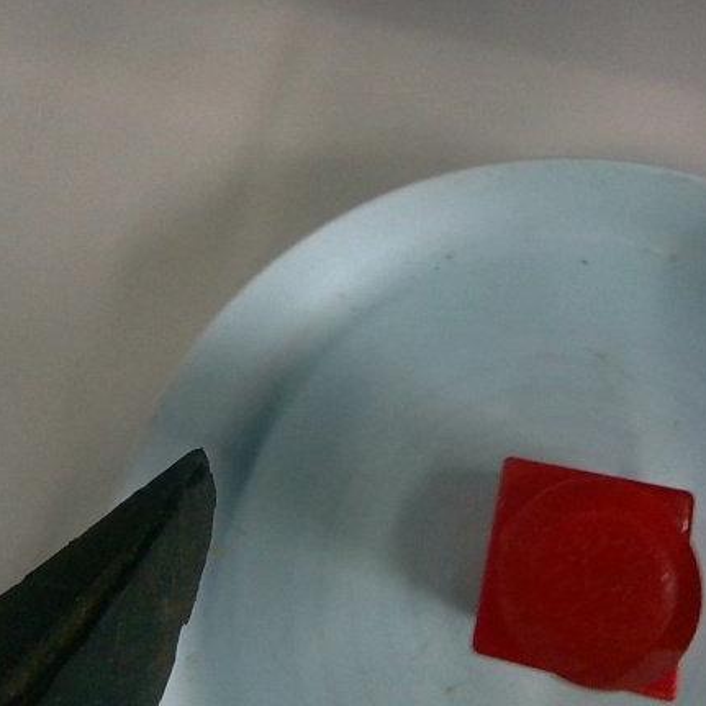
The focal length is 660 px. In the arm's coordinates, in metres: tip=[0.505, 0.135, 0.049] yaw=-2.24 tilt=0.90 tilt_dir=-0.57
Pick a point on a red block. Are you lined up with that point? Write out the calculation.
Red block: at (592, 593)
Going straight down, the gripper lands at: (493, 503)
Gap right in the image ≈ 0.014 m
Gap up in the image ≈ -0.017 m
Image right, in the arm's axes = (cos(yaw), sin(yaw)) = (cos(-2.24), sin(-2.24)) = (-0.620, -0.784)
Image up, in the arm's axes = (-sin(yaw), cos(yaw)) = (0.784, -0.620)
Move = gap right · image right + gap up · image up = 0.014 · (-0.620, -0.784) + (-0.017) · (0.784, -0.620) = (-0.022, 0.000) m
Target = tip + move = (0.505, 0.135) + (-0.022, 0.000) = (0.483, 0.135) m
Length of the move = √((-0.022)² + 0.000²) = 0.022 m
Lined up (within 0.02 m)? 0.022 ≥ 0.02, so no
